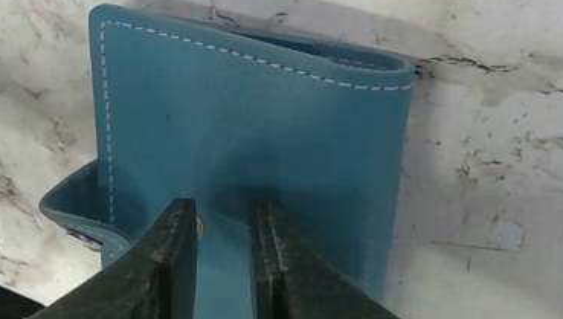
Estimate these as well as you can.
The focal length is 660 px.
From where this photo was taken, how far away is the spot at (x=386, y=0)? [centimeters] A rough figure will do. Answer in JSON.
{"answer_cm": 13}
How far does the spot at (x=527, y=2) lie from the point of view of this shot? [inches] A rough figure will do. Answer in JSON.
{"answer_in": 5}
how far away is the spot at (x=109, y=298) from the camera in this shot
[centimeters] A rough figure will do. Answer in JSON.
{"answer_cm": 9}
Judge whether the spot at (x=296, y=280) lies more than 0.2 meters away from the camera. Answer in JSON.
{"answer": false}
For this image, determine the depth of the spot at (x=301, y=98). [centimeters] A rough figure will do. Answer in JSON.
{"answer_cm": 13}
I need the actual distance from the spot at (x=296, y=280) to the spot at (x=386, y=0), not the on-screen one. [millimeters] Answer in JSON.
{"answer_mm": 62}
